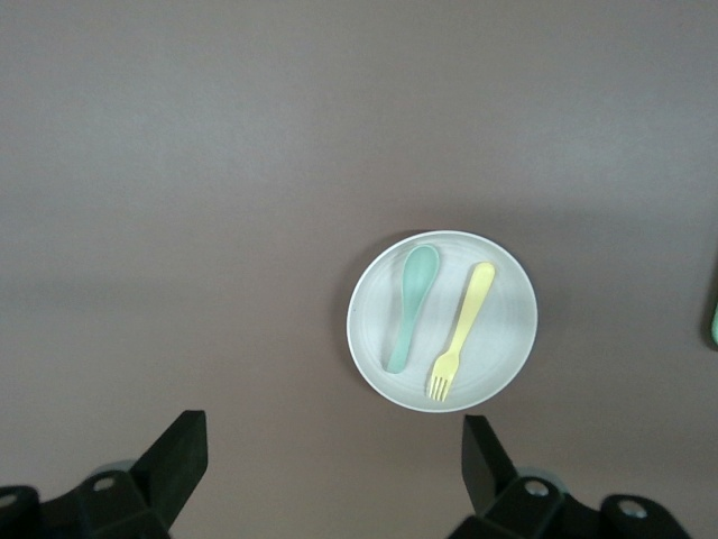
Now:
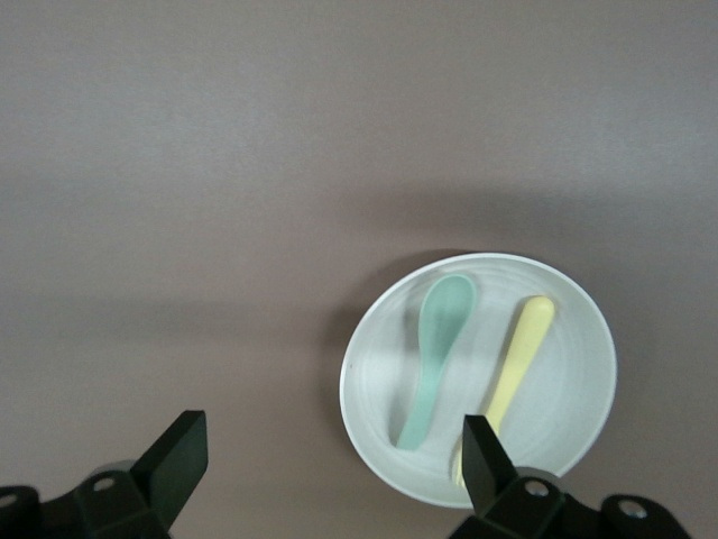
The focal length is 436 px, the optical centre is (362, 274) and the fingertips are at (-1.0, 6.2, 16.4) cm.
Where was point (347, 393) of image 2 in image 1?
[352, 331]
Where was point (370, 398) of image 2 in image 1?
[368, 334]
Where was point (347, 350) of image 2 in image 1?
[351, 299]
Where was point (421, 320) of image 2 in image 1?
[402, 278]
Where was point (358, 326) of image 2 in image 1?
[358, 282]
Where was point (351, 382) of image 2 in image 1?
[355, 322]
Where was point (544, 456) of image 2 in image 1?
[492, 378]
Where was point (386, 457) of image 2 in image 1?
[380, 378]
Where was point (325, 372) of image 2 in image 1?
[335, 316]
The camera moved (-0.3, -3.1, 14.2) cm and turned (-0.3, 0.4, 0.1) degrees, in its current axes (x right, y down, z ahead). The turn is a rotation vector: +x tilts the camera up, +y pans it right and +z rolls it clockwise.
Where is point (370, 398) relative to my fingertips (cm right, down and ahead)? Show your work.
Same point in image 1: (368, 334)
Lens distortion: small
Corrected for the turn = (368, 334) rotated by (0.3, -0.4, -0.1) degrees = (365, 332)
Parallax in y = 332 - 398 = -66 px
Pixels from centre = 332 - 274 = 58 px
Depth = (focal length * move down - pixels from centre * move ahead) / parallax = (436 * (-3.1) - 58 * 14.2) / (-66) = (-1351.6 - 823.6) / (-66) = -2175.2 / (-66) = 33.0 cm
Right of the camera = (x - centre x) * depth / focal length = (370 - 362) * 33.0 / 436 = 0.6 cm
Down from the camera = (y - centre y) * depth / focal length = (398 - 274) * 33.0 / 436 = 9.4 cm
From the fingertips = (right, down, depth) - fingertips = (0.6, 9.4, 33.0) - (-1.0, 6.2, 16.4) = (1.6, 3.2, 16.6) cm
Would the fingertips close on that exact spot? no
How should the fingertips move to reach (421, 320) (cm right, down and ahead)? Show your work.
Same point in image 1: (402, 278)
Lens distortion: small
Corrected for the turn = (402, 278) rotated by (0.3, -0.4, -0.1) degrees = (399, 276)
Parallax in y = 276 - 320 = -44 px
Pixels from centre = 276 - 274 = 2 px
Depth = (focal length * move down - pixels from centre * move ahead) / parallax = (436 * (-3.1) - 2 * 14.2) / (-44) = (-1351.6 - 28.4) / (-44) = -1380 / (-44) = 31.4 cm
Right of the camera = (x - centre x) * depth / focal length = (421 - 362) * 31.4 / 436 = 4.2 cm
Down from the camera = (y - centre y) * depth / focal length = (320 - 274) * 31.4 / 436 = 3.3 cm
From the fingertips = (right, down, depth) - fingertips = (4.2, 3.3, 31.4) - (-1.0, 6.2, 16.4) = (5.2, -2.9, 15.0) cm
Would the fingertips close on that exact spot? no
